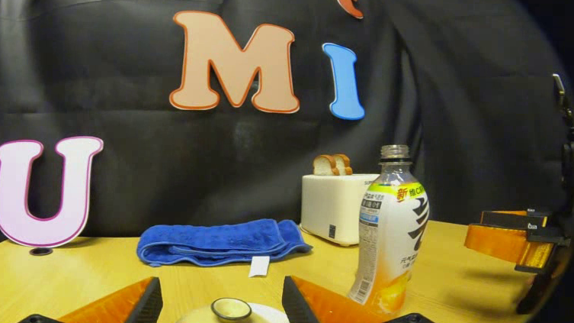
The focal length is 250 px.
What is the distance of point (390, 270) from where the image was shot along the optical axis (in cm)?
18.3

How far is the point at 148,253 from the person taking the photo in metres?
0.368

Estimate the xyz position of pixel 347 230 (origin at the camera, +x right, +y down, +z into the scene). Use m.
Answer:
(0.139, 0.164, 0.505)

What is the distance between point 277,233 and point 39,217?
2.026 ft

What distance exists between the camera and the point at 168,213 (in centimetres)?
55.7

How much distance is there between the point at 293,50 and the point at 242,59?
0.197m

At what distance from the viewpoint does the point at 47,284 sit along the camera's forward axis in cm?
17.6

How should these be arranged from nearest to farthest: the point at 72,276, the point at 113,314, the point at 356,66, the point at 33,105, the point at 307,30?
1. the point at 113,314
2. the point at 72,276
3. the point at 33,105
4. the point at 307,30
5. the point at 356,66

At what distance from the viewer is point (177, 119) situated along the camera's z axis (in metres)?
0.545

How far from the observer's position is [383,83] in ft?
3.050

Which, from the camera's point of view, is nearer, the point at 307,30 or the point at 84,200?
the point at 84,200

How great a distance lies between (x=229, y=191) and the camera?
0.637m

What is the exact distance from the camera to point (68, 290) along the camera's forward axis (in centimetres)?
18.6

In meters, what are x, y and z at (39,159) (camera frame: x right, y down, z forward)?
(-0.602, -0.018, 0.371)

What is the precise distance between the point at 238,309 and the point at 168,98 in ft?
1.816

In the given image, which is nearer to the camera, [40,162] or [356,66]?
[40,162]

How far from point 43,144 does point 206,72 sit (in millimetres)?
479

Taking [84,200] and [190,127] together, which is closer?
[84,200]

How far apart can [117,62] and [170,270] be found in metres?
0.561

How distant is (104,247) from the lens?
0.395 metres

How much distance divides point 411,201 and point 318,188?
44.0 cm

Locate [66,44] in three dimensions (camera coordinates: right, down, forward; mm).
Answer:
(-543, -378, 374)

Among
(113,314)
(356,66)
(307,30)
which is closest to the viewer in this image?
(113,314)
